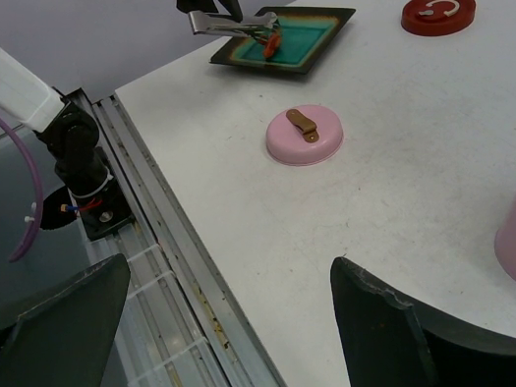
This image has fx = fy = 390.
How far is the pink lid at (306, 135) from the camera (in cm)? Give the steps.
True size ≈ 10.5 cm
Edge pixels: (266, 135), (342, 135)
Size in pixels = 342 − 266 = 76 px
Distance = focal length × true size ÷ size in pixels = 390 × 10.5 ÷ 76 = 53.9 cm
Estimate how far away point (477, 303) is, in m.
0.363
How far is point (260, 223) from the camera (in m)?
0.483
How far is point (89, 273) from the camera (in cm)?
12.0
